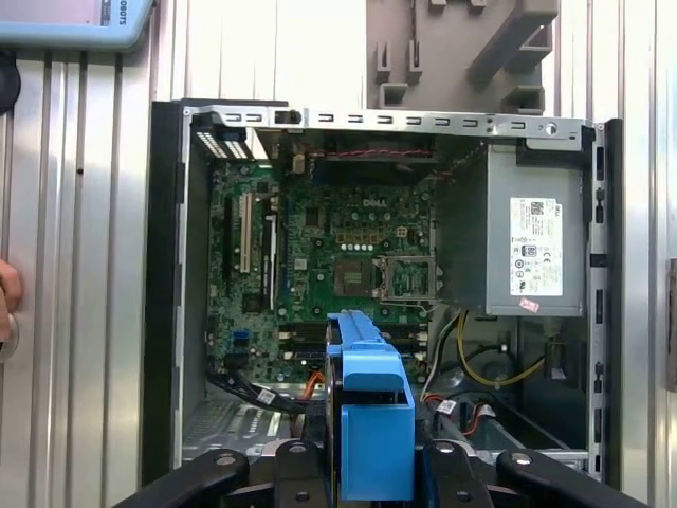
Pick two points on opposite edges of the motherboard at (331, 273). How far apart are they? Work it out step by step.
True span ≈ 24.5 cm
Opposite edges: (210, 271), (436, 276)
Apparent span = √((436 - 210)² + (276 - 271)²) = 226 px
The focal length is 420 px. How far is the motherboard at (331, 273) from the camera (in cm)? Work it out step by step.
Distance = focal length · true span / apparent span = 420 · 24.5 / 226 = 45.5 cm
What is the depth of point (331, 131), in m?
0.317
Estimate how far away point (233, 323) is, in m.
0.459
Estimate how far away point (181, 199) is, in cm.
31.1
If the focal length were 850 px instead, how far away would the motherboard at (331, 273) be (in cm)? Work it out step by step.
Distance = focal length · true span / apparent span = 850 · 24.5 / 226 = 92.1 cm
